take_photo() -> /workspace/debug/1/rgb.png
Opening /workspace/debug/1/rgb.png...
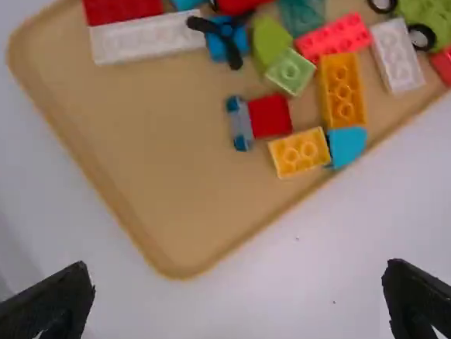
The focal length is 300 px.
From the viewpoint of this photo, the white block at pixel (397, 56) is 11 in away.
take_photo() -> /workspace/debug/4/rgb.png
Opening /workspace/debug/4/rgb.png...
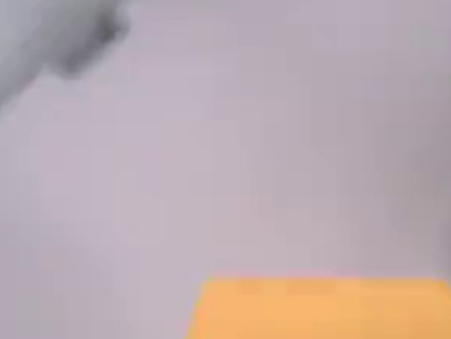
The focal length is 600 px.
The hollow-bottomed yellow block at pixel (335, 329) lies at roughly 3 in from the camera.
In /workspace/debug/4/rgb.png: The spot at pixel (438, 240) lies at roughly 12 in from the camera.
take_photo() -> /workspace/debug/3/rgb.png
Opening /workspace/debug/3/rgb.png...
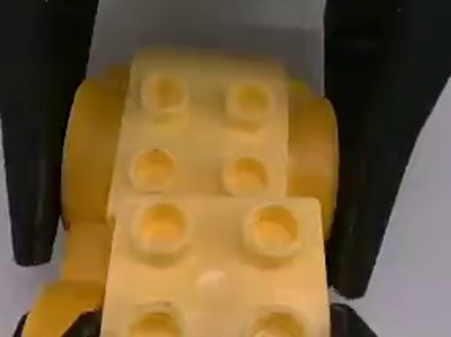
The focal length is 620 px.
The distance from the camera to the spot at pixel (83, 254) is 5 in.
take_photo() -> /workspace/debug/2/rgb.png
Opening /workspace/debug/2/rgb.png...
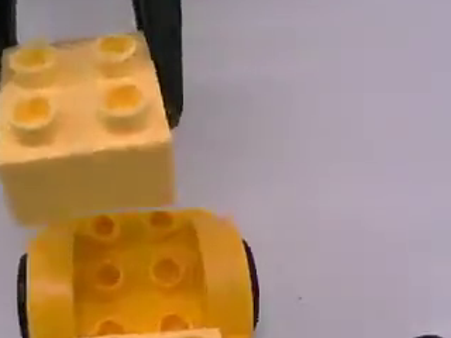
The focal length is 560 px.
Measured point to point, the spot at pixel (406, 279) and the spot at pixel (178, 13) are 5 in apart.
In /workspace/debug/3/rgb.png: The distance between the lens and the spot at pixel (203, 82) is 5 in.
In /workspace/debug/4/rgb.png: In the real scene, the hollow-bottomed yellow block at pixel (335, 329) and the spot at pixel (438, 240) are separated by 10 in, point to point.
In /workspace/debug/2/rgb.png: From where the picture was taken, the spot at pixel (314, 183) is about 8 in away.
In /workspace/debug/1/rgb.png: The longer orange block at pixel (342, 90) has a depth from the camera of 10 in.
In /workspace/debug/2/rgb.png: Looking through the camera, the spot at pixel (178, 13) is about 4 in away.
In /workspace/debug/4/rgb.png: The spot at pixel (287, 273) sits 13 in from the camera.
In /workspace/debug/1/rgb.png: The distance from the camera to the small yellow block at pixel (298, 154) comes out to 10 in.
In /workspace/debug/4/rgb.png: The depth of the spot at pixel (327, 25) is 17 in.
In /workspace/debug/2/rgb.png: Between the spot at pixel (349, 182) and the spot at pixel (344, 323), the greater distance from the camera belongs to the spot at pixel (349, 182).
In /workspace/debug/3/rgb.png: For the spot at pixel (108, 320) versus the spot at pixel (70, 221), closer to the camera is the spot at pixel (108, 320).
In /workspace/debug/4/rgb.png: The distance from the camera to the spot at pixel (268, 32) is 18 in.
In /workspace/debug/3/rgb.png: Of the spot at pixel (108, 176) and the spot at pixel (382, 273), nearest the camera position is the spot at pixel (108, 176).
